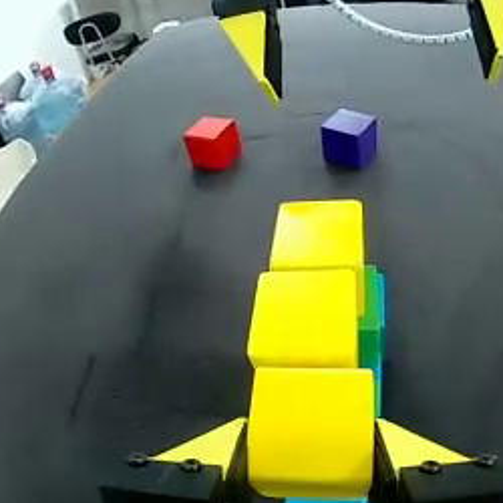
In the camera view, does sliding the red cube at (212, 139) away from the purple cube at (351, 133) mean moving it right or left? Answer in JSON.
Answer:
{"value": "left"}
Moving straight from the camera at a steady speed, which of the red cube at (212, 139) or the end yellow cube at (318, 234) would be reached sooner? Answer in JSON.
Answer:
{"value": "the end yellow cube"}
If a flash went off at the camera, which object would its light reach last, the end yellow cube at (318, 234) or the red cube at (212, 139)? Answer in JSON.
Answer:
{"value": "the red cube"}
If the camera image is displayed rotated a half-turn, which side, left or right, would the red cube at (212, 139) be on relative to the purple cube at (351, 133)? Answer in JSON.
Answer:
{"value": "right"}
